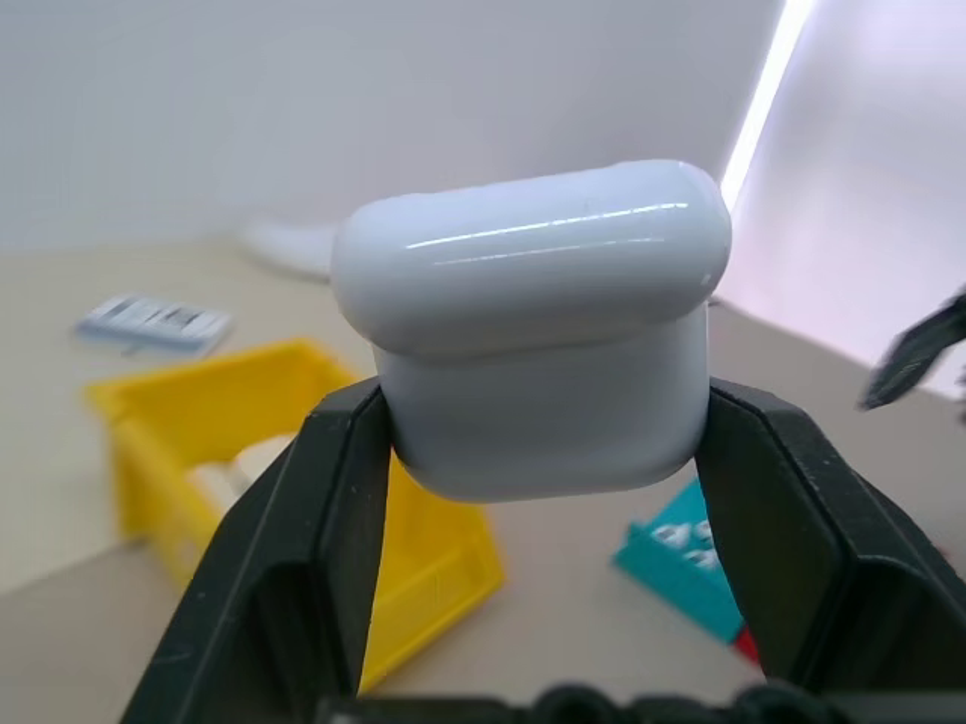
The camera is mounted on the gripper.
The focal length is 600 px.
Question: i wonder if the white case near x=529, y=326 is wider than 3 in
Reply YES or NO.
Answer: NO.

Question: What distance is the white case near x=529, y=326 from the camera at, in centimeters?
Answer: 7.7 cm.

